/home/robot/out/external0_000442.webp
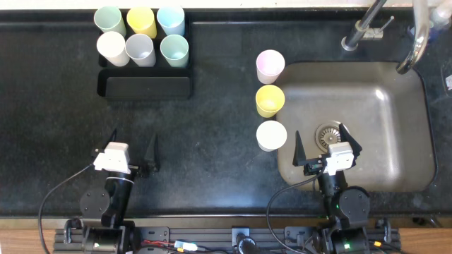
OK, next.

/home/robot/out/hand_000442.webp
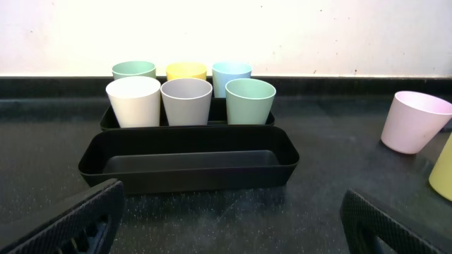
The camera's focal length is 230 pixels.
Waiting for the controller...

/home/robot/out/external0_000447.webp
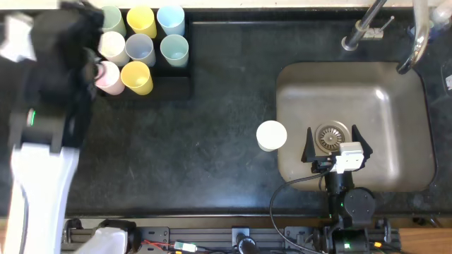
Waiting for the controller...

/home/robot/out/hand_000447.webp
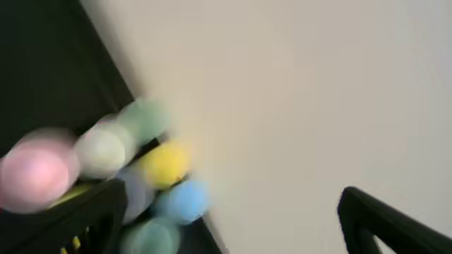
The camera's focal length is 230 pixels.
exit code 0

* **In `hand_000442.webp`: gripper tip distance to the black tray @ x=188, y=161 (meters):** 0.23
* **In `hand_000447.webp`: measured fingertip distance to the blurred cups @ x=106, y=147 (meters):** 0.32
